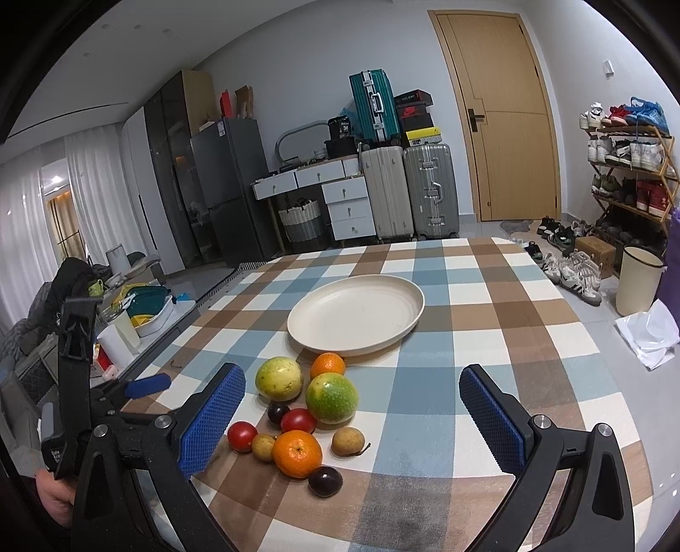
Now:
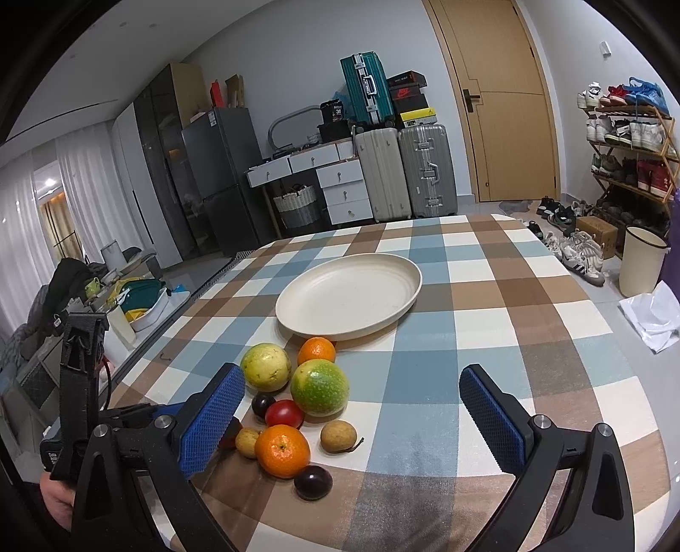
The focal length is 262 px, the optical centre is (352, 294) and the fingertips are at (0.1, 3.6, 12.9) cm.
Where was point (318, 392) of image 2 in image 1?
[332, 402]
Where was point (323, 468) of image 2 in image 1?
[334, 469]
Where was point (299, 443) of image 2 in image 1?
[313, 446]
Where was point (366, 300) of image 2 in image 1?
[373, 320]
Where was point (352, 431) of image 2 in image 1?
[361, 437]
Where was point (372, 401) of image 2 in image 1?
[377, 411]
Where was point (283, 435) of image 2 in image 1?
[300, 439]
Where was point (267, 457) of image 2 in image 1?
[284, 458]
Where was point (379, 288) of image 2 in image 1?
[384, 308]
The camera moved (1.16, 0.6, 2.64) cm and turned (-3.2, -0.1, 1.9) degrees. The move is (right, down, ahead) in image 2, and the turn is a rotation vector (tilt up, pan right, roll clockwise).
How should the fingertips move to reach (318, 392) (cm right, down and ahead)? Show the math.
Same point in image 1: (332, 402)
Lens distortion: small
With the camera's turn undone = (332, 402) rotated by (3.2, 0.1, -1.9) degrees = (336, 386)
Disparity in x = 336 - 318 = 18 px
Pixels from centre = 336 - 352 = -16 px
Depth = (focal length × move right - pixels from centre × move ahead) / disparity = (262 × 1.16 - (-16) × 2.64) / 18 = (303.92 - (-42.24)) / 18 = 346.16 / 18 = 19.2 cm
Right of the camera ≈ -2.6 cm
Down from the camera ≈ 7.7 cm
From the fingertips = (right, down, depth) - fingertips = (-2.6, 7.7, 19.2) - (0.1, 3.6, 12.9) = (-2.7, 4.1, 6.3) cm
Between the fingers? no
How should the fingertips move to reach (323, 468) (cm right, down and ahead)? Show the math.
Same point in image 1: (334, 469)
Lens distortion: too large to triangulate
Depth by eye ≈ 15.2 cm
Right of the camera ≈ -2.0 cm
Down from the camera ≈ 12.1 cm
From the fingertips = (right, down, depth) - fingertips = (-2.0, 12.1, 15.2) - (0.1, 3.6, 12.9) = (-2.1, 8.5, 2.3) cm
Between the fingers? no
